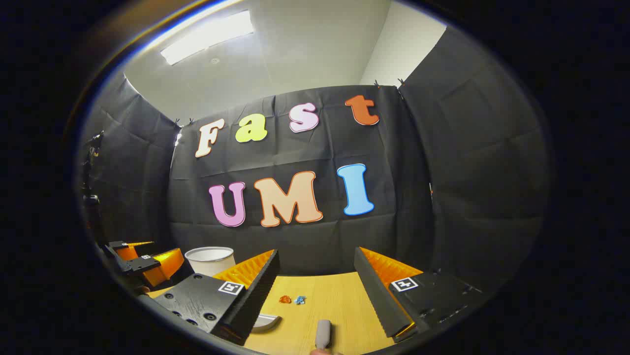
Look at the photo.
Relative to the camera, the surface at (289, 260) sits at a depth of eighty-three centimetres.
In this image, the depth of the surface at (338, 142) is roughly ninety-seven centimetres.
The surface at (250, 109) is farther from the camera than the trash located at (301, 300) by sixty-two centimetres.
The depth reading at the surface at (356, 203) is eighty-eight centimetres.
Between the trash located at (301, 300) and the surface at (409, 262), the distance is seventy-two centimetres.
